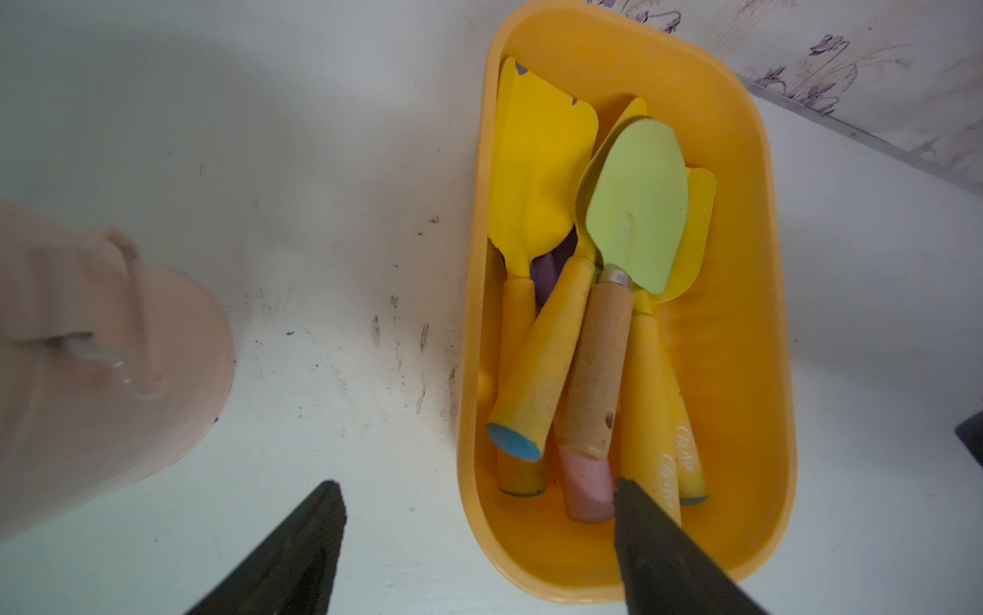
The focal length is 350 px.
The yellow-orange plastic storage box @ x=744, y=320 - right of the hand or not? yes
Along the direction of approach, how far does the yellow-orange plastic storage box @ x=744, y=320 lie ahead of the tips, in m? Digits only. 0.104
